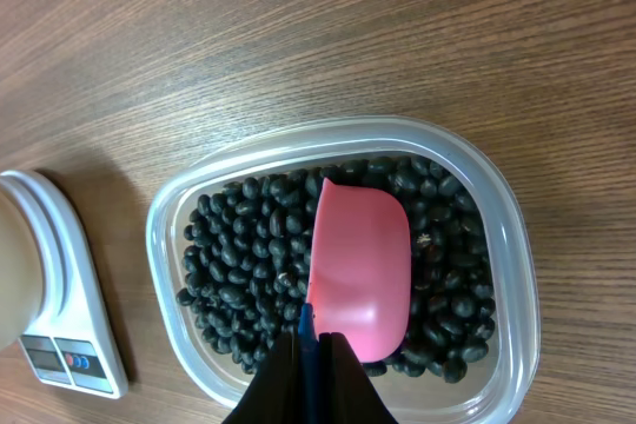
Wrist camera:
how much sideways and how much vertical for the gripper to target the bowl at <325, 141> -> 4 millimetres right, then 38 millimetres up
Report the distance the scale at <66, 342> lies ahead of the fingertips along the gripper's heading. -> about 196 millimetres
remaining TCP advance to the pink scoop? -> about 44 millimetres
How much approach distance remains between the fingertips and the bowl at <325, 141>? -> about 57 millimetres
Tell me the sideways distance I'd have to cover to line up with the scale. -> 231 millimetres left
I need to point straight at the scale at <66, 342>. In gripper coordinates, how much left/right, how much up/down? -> 231 millimetres left, then 186 millimetres down
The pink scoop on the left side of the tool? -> nope
